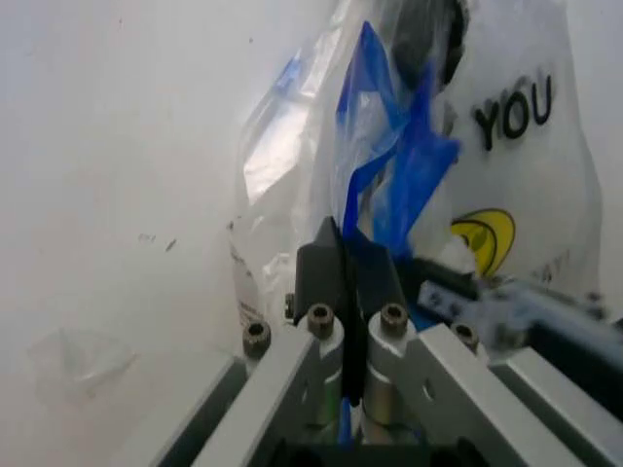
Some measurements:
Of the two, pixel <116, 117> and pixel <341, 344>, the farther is pixel <116, 117>.
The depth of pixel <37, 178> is 233 mm.
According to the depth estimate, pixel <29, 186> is 234 mm from the camera.
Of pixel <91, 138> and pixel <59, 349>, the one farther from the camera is pixel <59, 349>.
